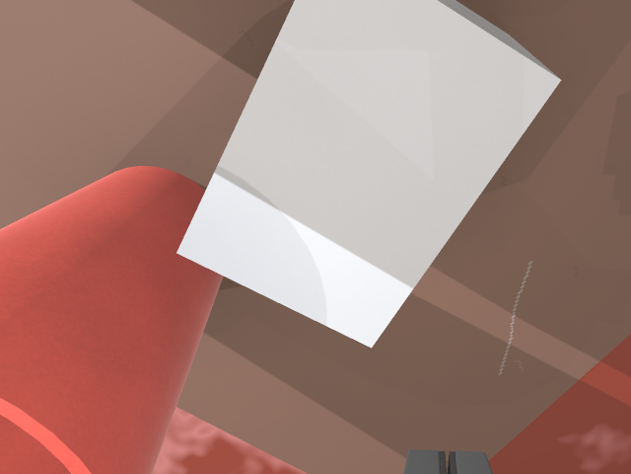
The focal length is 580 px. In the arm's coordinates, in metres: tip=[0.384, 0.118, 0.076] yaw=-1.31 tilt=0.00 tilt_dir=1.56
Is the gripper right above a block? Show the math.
Block: at (363, 154)
Where the gripper would land: (431, 262)
Offset right in the image ≈ -0.017 m
Offset up in the image ≈ 0.055 m
Image right, in the arm's axes = (cos(yaw), sin(yaw)) = (cos(-1.31), sin(-1.31)) = (0.258, -0.966)
Image up, in the arm's axes = (-sin(yaw), cos(yaw)) = (0.966, 0.258)
Move = offset right × image right + offset up × image up = -0.017 × (0.258, -0.966) + 0.055 × (0.966, 0.258) = (0.049, 0.031) m
Goal = tip + move = (0.384, 0.118) + (0.049, 0.031) = (0.433, 0.149) m
Length of the move = √(0.049² + 0.031²) = 0.058 m
Lined up (within 0.02 m)? 0.058 ≥ 0.02, so no
